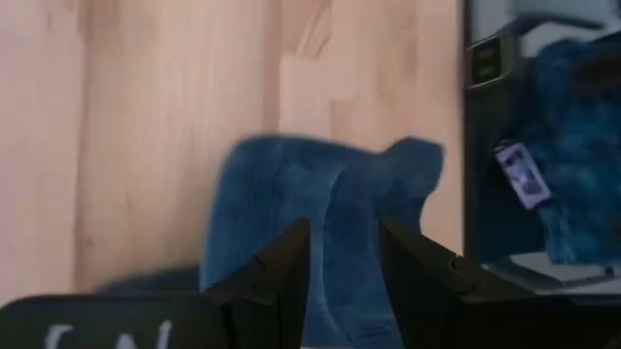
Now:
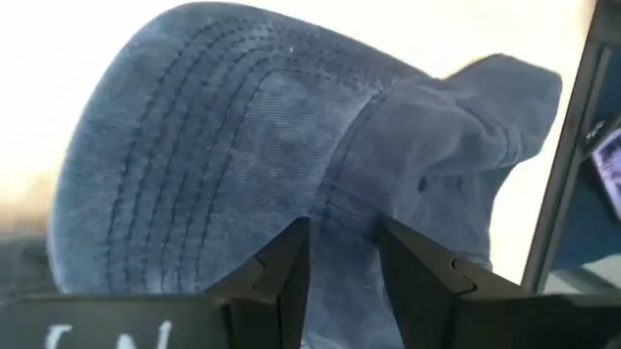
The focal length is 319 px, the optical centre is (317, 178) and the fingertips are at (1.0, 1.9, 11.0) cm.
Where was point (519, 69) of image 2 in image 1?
[420, 145]
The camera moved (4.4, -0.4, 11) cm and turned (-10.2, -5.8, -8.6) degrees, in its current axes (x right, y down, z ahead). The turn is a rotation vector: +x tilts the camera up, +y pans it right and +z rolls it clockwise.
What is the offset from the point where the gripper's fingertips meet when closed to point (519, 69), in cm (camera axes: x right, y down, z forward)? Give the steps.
Same point in image 1: (420, 145)
Lens distortion: too large to triangulate
Depth by eye ≈ 17.9 cm
Right of the camera ≈ 11.5 cm
Down from the camera ≈ -6.2 cm
From the fingertips = (right, down, depth) − fingertips = (11.5, -6.2, 17.9) − (1.0, 1.9, 11.0) = (10.5, -8.1, 6.9) cm
Would the fingertips close on that exact spot? no
